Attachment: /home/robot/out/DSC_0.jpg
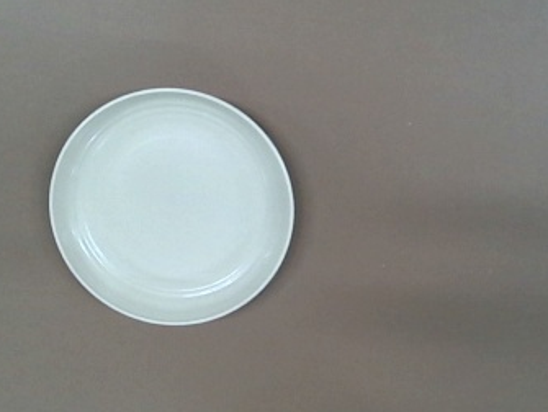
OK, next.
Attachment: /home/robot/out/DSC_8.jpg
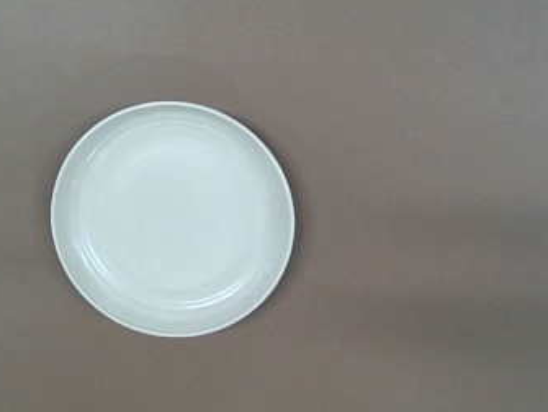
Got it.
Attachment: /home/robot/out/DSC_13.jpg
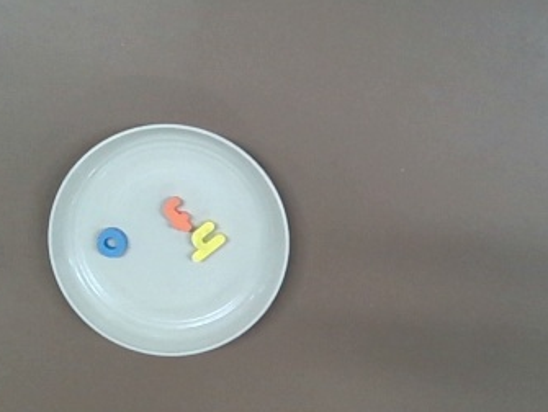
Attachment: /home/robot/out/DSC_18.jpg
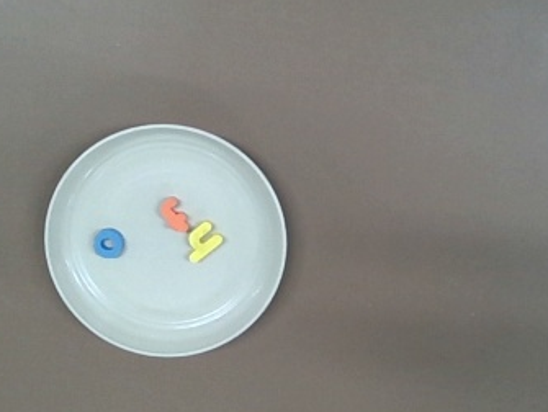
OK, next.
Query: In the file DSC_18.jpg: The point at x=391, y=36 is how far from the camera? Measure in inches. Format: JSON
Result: {"value_in": 20}
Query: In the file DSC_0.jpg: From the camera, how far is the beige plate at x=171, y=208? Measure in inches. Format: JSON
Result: {"value_in": 21}
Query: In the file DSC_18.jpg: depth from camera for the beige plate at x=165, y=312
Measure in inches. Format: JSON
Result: {"value_in": 22}
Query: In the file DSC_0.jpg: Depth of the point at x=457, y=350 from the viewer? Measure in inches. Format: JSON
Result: {"value_in": 22}
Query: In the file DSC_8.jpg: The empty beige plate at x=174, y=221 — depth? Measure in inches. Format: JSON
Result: {"value_in": 21}
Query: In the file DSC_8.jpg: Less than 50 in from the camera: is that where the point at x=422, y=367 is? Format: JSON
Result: {"value": true}
